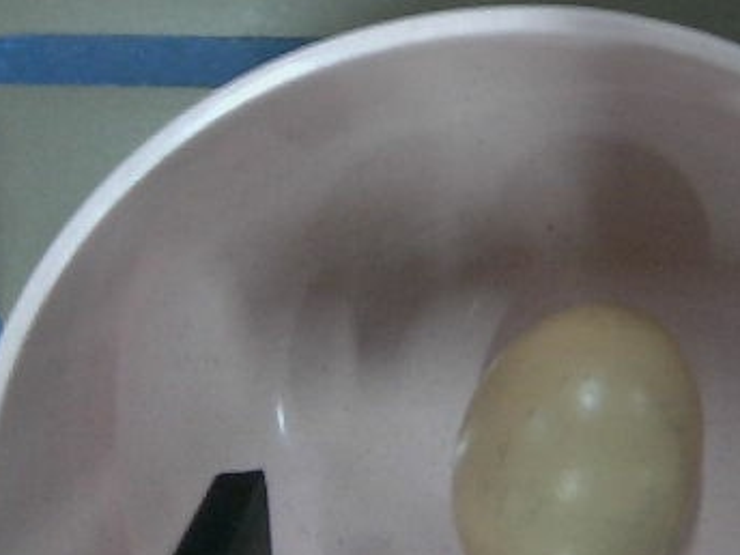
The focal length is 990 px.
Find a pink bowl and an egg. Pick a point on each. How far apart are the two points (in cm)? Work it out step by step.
Pink bowl: pixel (289, 287), depth ≈ 18.6 cm
Egg: pixel (581, 435), depth ≈ 16.6 cm
Difference in the image plane ≈ 5.7 cm
Depth difference = 18.6 − 16.6 = 2.0 cm
Distance = √(difference in the image plane² + depth difference²) = √(5.7² + 2.0²) = 6.0 cm
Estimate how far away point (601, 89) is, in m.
0.17
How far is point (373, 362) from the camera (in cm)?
19.5
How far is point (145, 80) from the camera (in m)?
0.19
